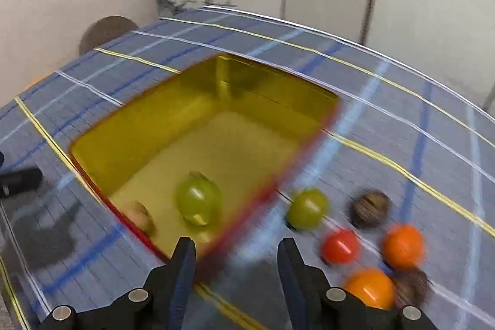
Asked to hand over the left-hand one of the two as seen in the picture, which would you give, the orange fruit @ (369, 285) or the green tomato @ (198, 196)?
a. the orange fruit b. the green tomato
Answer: b.
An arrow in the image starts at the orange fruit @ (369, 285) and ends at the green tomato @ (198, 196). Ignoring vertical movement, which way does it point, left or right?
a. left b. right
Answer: a.
